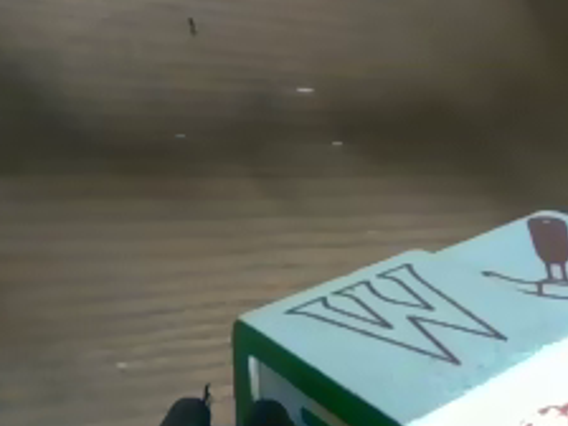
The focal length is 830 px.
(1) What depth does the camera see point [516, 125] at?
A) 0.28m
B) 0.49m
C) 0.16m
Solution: A)
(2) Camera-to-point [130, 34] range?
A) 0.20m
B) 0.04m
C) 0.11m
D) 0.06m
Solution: A)
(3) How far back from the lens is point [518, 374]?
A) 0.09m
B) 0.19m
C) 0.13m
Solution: A)
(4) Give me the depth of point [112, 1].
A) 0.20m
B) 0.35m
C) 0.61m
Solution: A)
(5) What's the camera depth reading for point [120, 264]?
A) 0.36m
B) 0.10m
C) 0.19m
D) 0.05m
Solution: C)
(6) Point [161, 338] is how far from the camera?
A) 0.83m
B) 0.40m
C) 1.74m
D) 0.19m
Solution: D)
